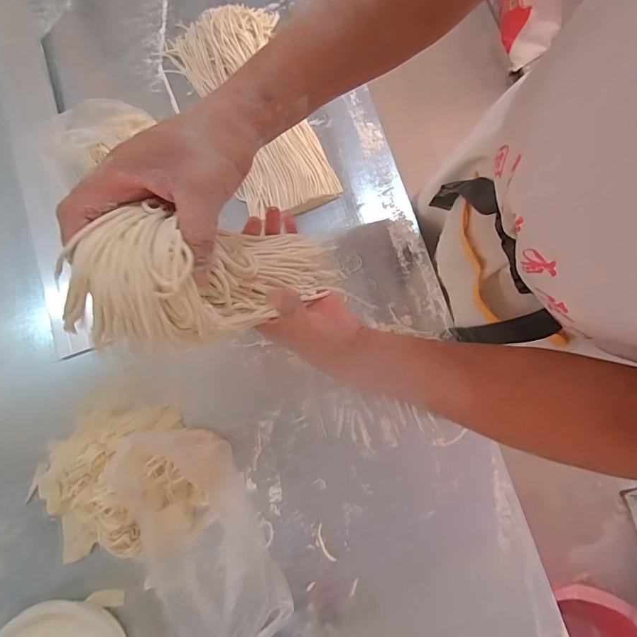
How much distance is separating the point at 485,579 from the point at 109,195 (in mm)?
648

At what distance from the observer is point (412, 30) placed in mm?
330

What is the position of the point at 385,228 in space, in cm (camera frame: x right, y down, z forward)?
(10.7, -14.8, 67.9)

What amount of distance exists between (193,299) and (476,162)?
37.0 centimetres

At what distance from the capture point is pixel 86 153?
0.653 metres

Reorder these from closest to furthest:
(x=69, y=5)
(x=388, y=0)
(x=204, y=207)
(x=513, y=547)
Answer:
(x=204, y=207) < (x=388, y=0) < (x=513, y=547) < (x=69, y=5)

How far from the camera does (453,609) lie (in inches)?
23.43

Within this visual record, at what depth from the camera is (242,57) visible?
70.3 centimetres

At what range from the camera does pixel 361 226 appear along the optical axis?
679mm

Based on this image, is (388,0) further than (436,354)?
No

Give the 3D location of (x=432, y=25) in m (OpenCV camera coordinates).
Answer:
(0.094, -0.243, 0.337)

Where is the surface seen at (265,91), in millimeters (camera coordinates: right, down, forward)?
(-38, -161, 288)

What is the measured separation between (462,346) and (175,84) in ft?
2.297

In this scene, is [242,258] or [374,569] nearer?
[242,258]

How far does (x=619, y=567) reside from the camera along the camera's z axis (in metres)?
1.300

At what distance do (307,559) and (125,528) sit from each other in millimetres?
253

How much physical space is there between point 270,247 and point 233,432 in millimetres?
343

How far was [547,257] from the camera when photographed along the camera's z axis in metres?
0.307

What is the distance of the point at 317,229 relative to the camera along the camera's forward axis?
0.677m

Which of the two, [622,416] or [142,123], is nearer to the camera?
[622,416]

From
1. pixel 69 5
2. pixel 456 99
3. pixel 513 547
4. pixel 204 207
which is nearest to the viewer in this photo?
pixel 204 207

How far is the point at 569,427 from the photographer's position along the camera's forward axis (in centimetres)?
34.1

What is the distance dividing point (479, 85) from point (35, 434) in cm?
177.6
